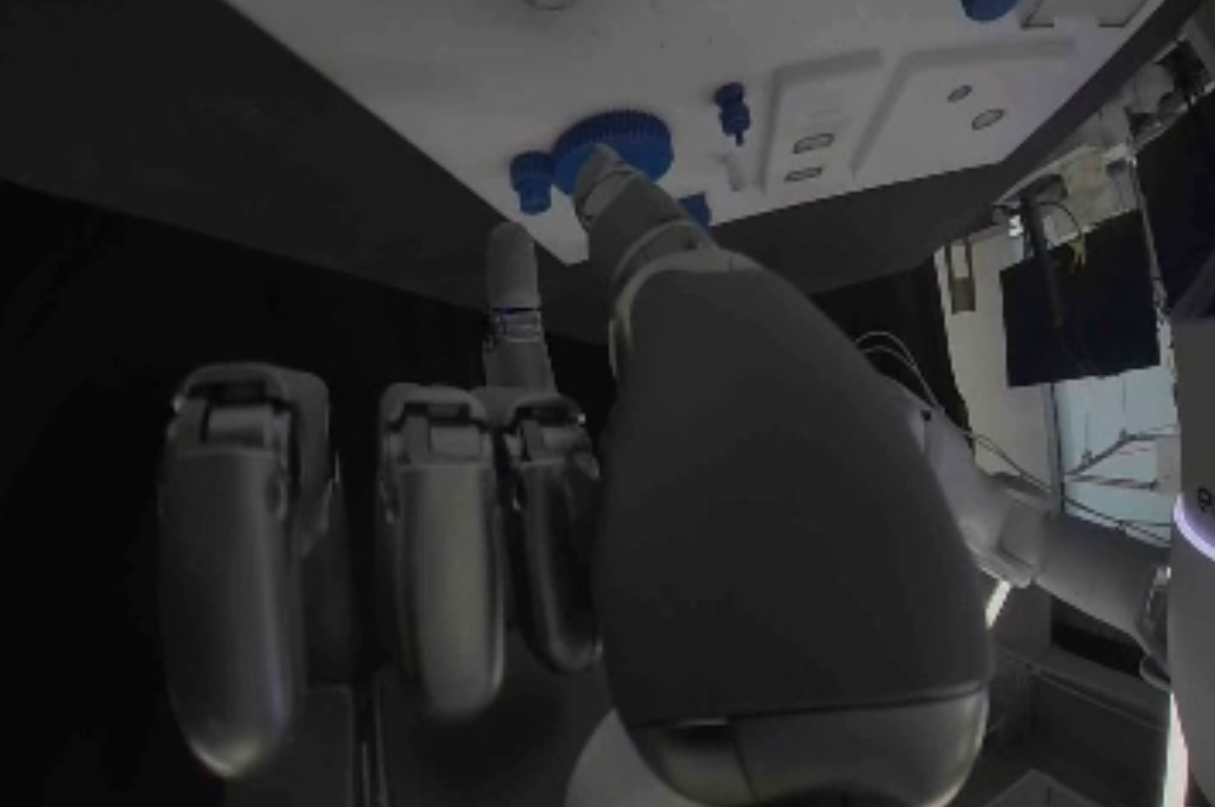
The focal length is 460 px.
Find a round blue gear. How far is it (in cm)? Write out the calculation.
Position in the image: (638, 138)
Opposite edges: (551, 158), (669, 140)
Size in pixels = sqrt((669 - 551)^2 + (158 - 140)^2) = 119 px
Actual size: about 5.5 cm
Distance from the camera = focal length * actual size / size in pixels = 460 * 5.5 / 119 = 21.3 cm
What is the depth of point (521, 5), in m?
0.130
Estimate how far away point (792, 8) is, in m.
0.144
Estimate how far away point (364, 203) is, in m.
0.229
